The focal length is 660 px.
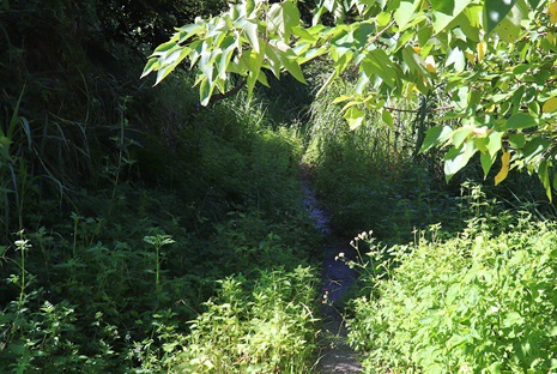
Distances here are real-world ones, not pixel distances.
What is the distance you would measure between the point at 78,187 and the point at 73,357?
1.87 metres

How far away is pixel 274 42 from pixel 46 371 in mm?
2108

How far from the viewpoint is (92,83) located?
5.30 meters

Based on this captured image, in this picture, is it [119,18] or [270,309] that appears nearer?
[270,309]

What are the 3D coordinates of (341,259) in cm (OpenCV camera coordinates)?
(61, 69, 624)

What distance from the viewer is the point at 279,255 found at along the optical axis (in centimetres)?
478

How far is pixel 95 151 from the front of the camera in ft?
16.5

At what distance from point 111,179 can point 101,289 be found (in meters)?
1.63

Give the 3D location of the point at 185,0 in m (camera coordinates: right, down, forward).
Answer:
(-1.04, -2.09, 7.35)

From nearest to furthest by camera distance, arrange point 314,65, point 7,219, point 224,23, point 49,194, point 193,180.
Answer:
point 224,23
point 7,219
point 49,194
point 193,180
point 314,65

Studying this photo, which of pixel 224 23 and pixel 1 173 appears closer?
pixel 224 23

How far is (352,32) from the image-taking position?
5.67ft

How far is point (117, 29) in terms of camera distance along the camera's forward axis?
20.6 feet

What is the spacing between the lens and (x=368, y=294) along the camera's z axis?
15.9ft

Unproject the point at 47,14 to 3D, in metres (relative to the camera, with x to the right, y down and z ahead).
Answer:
(-1.65, -1.24, 4.76)

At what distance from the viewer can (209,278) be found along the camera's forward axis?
14.2 ft

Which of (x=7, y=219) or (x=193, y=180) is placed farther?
(x=193, y=180)

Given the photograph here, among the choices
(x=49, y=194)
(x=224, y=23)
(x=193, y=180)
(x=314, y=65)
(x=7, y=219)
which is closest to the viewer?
(x=224, y=23)

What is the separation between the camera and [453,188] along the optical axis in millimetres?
6848

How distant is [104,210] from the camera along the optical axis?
4.59m

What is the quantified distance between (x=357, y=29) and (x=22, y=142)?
331cm

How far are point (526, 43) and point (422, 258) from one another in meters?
1.83

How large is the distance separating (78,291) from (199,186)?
256cm
